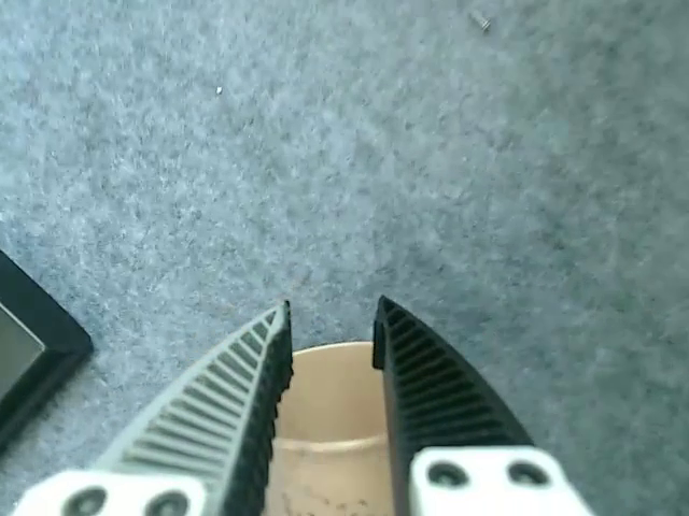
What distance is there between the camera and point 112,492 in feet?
0.236

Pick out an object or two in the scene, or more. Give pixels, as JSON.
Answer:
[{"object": "paper cup", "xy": [328, 414]}, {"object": "grey worktop", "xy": [453, 161]}]

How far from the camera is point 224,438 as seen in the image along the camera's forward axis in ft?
0.288

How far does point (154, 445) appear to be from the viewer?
0.086 metres

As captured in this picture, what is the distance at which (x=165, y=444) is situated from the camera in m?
0.086

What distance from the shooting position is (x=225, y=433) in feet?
0.291

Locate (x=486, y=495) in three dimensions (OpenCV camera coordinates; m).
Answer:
(0.022, 0.034, 0.071)

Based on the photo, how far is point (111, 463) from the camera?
82 mm

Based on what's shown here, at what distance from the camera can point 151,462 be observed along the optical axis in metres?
0.082

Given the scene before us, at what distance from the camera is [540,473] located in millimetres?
75

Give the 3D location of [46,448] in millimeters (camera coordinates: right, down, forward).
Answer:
(-148, 99, 251)
